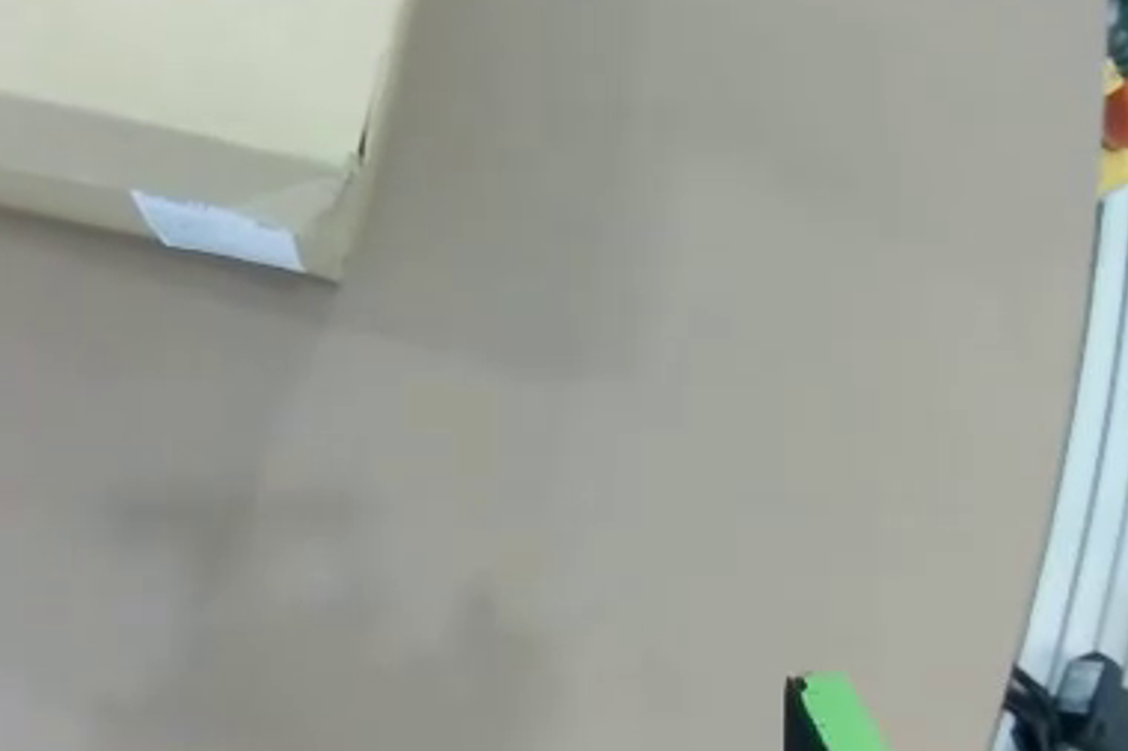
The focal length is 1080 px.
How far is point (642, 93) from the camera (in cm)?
41.3
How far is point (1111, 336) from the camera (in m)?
0.566
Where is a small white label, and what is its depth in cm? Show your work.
Pixel: (182, 224)
Edge pixels: (139, 215), (294, 246)
Span in the image = √((294 - 139)² + (246 - 215)²) = 158 px
True span ≈ 5.4 cm
Depth = focal length · true span / span in the image = 1080 · 5.4 / 158 = 36.9 cm
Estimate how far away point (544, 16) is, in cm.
41.4
